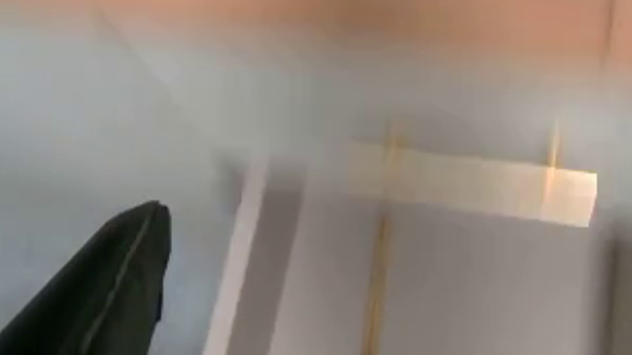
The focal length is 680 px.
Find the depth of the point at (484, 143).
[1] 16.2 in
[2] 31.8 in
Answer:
[1] 16.2 in
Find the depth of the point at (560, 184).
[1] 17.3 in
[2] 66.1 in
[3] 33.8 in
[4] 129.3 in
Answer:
[1] 17.3 in
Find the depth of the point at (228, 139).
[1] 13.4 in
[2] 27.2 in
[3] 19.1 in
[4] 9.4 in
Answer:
[3] 19.1 in
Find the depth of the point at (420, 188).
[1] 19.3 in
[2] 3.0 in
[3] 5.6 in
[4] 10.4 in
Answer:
[1] 19.3 in
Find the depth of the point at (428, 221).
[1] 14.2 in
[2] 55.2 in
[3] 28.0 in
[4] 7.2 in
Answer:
[3] 28.0 in
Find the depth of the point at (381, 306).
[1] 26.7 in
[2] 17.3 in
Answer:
[1] 26.7 in
